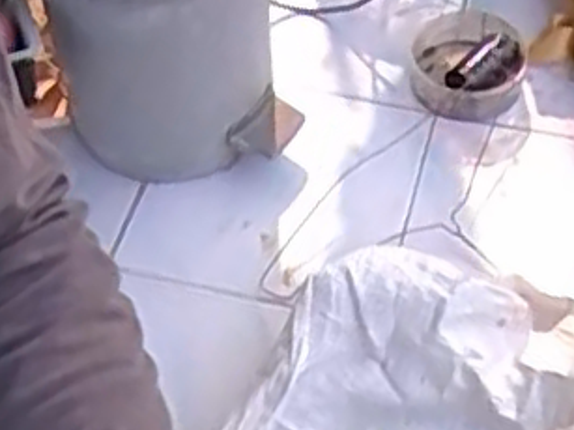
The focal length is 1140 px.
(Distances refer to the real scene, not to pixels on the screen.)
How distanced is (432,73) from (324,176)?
202 millimetres

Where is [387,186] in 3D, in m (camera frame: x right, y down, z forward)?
(0.114, -0.033, 1.275)

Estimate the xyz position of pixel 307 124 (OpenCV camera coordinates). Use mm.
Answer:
(24, -107, 1332)

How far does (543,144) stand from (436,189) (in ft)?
0.49

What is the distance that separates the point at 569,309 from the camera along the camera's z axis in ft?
3.62

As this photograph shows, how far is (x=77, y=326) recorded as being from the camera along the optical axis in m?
0.40

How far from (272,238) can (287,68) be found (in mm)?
279

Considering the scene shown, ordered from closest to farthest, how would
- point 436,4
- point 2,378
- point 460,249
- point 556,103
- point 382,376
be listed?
point 2,378 < point 382,376 < point 460,249 < point 556,103 < point 436,4

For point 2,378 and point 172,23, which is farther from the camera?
point 172,23

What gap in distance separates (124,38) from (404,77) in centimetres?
37.8

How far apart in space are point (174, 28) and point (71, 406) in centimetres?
82.7

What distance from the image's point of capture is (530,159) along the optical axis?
1.31 meters

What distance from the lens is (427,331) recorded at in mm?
1078

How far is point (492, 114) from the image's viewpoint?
1.32m

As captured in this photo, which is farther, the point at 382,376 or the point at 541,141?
the point at 541,141

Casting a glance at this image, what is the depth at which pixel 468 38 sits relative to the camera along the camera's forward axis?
1435 mm

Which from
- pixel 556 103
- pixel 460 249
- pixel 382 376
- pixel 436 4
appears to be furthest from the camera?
pixel 436 4

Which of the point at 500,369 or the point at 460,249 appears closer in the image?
the point at 500,369

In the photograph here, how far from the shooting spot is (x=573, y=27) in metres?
1.41

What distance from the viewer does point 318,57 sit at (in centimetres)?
144.1

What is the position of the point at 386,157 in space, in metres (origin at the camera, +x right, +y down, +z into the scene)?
(0.113, -0.065, 1.294)

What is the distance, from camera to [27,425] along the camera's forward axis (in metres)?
0.38

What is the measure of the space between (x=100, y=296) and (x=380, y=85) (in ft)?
3.26
